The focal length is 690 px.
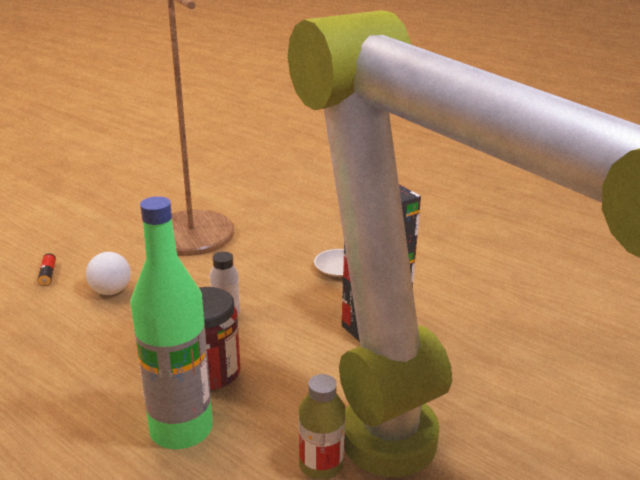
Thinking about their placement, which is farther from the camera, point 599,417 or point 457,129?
point 599,417

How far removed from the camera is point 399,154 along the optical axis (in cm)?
160.8

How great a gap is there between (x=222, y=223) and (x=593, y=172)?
0.838m

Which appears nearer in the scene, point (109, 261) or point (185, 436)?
point (185, 436)

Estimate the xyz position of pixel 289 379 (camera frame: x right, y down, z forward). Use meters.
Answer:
(-0.040, 0.185, 0.917)

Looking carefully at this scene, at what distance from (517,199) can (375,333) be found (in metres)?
0.780

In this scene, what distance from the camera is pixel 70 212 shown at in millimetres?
1332

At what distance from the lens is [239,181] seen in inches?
57.72

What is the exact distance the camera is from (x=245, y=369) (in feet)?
3.063

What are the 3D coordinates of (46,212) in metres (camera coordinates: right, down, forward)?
(-0.525, -0.053, 1.330)

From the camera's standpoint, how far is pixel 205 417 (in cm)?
81.1

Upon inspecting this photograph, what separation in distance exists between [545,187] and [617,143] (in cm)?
97.4

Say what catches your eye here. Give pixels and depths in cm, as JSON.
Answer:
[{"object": "battery", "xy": [46, 269], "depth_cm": 111.1}, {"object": "bottle", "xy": [321, 429], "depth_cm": 73.4}]

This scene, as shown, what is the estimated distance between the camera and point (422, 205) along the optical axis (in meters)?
1.376

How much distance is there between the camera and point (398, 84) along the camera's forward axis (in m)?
0.624

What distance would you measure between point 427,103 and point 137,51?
2.012m

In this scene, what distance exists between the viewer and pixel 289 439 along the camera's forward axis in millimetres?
823

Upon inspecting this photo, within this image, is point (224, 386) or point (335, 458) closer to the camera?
point (335, 458)
